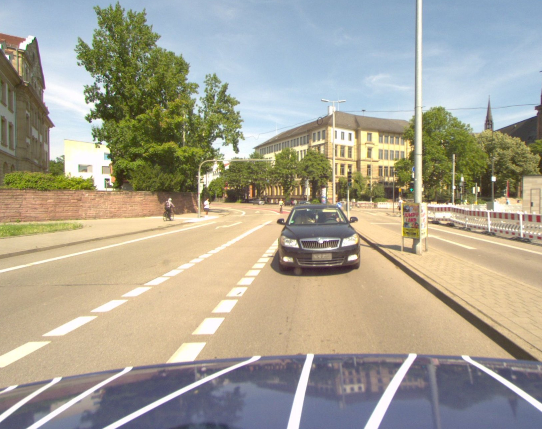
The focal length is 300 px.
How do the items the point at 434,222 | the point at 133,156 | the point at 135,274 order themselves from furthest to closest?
the point at 133,156 > the point at 434,222 > the point at 135,274

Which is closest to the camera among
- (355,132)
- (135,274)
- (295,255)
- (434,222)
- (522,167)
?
(295,255)

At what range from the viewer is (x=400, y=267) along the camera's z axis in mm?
6417

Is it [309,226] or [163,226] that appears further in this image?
[163,226]

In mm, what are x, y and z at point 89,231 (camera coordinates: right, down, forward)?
(-9266, 836, 17315)

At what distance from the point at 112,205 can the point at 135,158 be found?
37.1ft

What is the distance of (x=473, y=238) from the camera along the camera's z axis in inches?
466

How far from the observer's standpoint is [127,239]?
15.2 m

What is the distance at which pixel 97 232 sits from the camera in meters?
17.1

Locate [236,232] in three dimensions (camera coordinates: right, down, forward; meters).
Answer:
(-1.64, 0.94, 16.17)

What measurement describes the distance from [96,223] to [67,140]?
67232 millimetres

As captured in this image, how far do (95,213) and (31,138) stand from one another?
27821mm

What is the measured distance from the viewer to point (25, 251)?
37.3ft

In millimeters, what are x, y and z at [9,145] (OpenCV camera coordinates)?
(-28164, -7619, 37151)

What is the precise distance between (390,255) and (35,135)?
54354 mm

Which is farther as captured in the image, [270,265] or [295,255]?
[270,265]

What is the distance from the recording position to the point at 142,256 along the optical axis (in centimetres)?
1037

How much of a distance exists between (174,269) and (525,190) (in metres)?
17.8

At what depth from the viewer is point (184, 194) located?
33.8 meters

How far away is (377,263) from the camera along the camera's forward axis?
741cm

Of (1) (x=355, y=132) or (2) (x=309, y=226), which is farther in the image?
(1) (x=355, y=132)

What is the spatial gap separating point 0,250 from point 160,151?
1860cm

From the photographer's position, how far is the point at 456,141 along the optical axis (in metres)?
52.6
